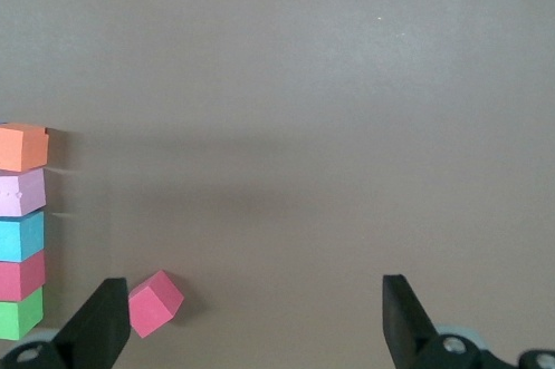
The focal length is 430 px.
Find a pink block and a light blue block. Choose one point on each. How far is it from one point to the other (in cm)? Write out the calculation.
Pink block: at (154, 300), depth: about 62.1 cm
Light blue block: at (10, 239), depth: about 62.5 cm
Difference across the image: about 22.9 cm
Depth difference = 62.5 - 62.1 = 0.4 cm
Straight-line distance = sqrt(difference across the image^2 + depth difference^2) = sqrt(22.9^2 + 0.4^2) = 22.9 cm
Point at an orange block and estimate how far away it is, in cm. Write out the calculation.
Position in the image: (12, 145)
Edge pixels: (13, 171), (16, 124)
Span in the image = sqrt((16 - 13)^2 + (171 - 124)^2) = 47 px
Real span: about 6.7 cm
Distance from the camera = focal length * real span / span in the image = 430 * 6.7 / 47 = 61.3 cm
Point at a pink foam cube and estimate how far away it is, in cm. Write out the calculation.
Position in the image: (10, 195)
Edge pixels: (9, 174), (15, 215)
Span in the image = sqrt((15 - 9)^2 + (215 - 174)^2) = 41 px
Real span: about 6.0 cm
Distance from the camera = focal length * real span / span in the image = 430 * 6.0 / 41 = 62.9 cm
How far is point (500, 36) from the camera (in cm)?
60.9
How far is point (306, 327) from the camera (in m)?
0.674
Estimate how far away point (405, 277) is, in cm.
65.5
